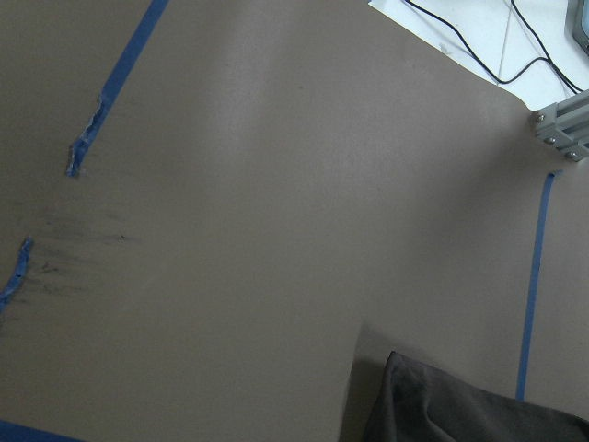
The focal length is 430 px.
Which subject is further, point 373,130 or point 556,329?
point 556,329

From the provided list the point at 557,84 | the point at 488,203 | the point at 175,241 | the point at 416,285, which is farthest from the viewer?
the point at 557,84

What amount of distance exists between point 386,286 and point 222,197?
0.483 ft

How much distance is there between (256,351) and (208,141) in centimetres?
15.1

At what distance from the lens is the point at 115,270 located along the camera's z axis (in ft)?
0.877

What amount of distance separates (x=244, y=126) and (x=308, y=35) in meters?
0.107

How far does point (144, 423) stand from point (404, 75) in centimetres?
34.8

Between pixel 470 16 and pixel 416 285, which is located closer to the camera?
pixel 416 285

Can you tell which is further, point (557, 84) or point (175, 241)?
point (557, 84)

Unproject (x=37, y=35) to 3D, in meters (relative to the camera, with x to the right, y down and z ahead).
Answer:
(-0.167, -0.122, 0.276)

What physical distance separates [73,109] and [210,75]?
9.8cm

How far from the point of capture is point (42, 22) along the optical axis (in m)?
0.279

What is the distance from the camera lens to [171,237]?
0.285 metres

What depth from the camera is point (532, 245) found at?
0.416m

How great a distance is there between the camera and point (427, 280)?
0.358m

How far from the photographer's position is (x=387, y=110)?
378 millimetres

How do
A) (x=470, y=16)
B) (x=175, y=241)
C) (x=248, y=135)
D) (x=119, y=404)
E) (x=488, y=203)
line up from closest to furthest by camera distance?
1. (x=119, y=404)
2. (x=175, y=241)
3. (x=248, y=135)
4. (x=488, y=203)
5. (x=470, y=16)

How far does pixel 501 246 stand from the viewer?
0.399m

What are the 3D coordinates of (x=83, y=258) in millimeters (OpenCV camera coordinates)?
(-129, 21, 262)

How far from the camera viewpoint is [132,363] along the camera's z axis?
0.261m

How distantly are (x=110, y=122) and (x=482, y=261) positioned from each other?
32.5 centimetres

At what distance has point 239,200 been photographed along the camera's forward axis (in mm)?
308

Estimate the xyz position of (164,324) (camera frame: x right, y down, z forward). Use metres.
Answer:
(-0.083, 0.064, 0.272)
